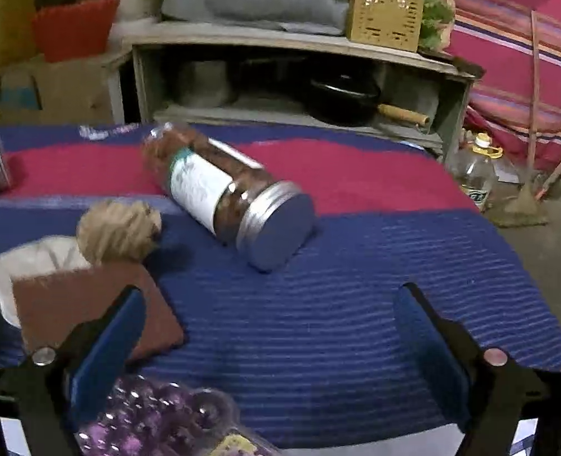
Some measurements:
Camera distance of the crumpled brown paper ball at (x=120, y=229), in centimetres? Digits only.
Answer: 17
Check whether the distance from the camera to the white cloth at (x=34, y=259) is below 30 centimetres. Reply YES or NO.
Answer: YES
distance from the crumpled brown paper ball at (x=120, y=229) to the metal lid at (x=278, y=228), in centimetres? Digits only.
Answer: 9
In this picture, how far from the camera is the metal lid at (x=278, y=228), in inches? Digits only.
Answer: 8
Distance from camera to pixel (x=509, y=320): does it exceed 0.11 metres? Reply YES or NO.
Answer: YES
